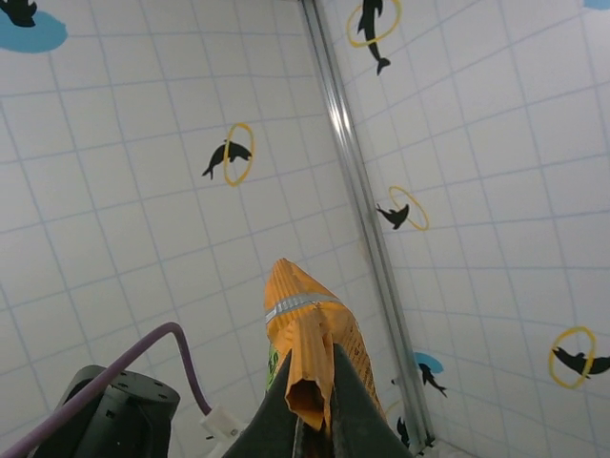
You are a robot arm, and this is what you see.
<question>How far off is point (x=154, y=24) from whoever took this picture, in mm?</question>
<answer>Approximately 595 mm.</answer>
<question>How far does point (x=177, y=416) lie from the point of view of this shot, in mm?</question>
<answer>Maybe 573 mm.</answer>
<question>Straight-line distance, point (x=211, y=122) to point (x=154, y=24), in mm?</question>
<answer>Straight line: 174 mm.</answer>
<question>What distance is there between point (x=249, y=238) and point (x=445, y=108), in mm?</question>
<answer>approx 385 mm</answer>
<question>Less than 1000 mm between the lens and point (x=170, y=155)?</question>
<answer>yep</answer>
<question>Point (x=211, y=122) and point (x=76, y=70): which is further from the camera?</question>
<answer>I'd go with point (x=211, y=122).</answer>
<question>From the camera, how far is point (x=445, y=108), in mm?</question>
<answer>Its depth is about 579 mm.</answer>
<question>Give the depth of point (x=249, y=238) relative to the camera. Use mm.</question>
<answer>Estimated at 654 mm.</answer>
